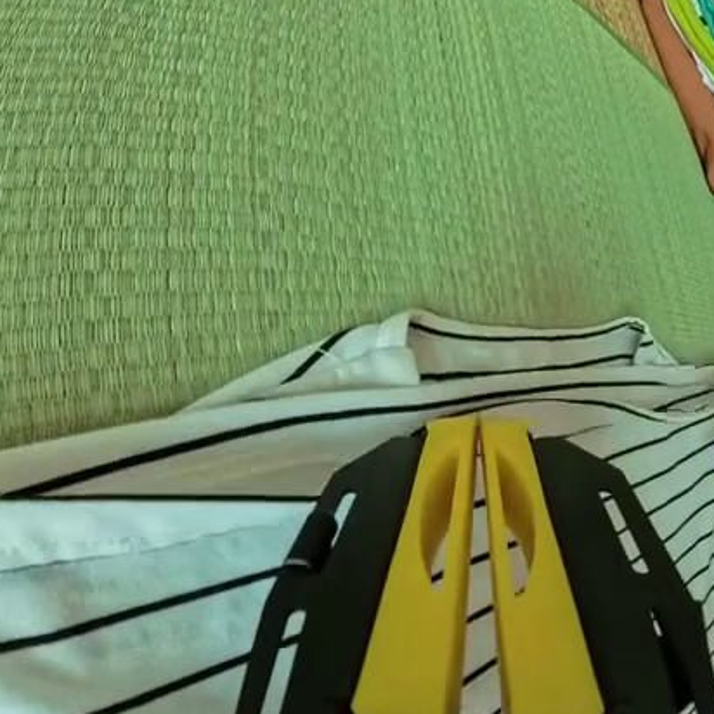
Weighing the surface at (132,439) against the surface at (179,286) for camera distance, the nearer is the surface at (132,439).
The camera sees the surface at (569,38) at a depth of 35.5 centimetres.
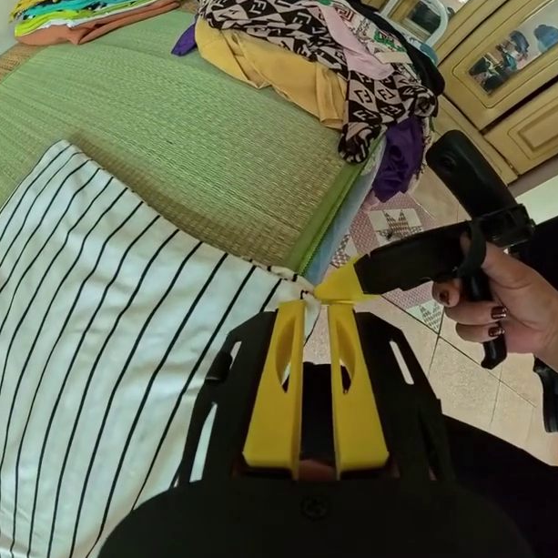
Weighing the surface at (238,308) against the surface at (208,204) for camera distance, the nearer is the surface at (238,308).
The camera sees the surface at (482,148) at a depth of 91.1 centimetres.
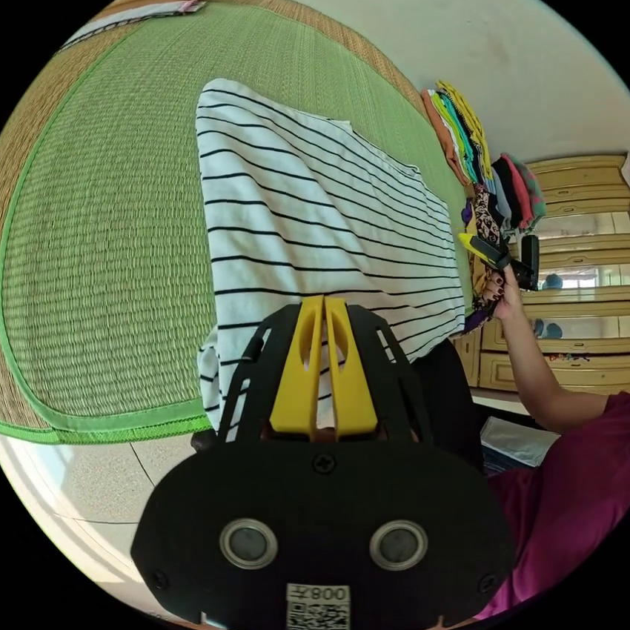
Weighing the surface at (402,130) against the surface at (339,488) for camera distance, the nearer is the surface at (339,488).
The camera sees the surface at (382,173) at a depth of 25.9 centimetres.
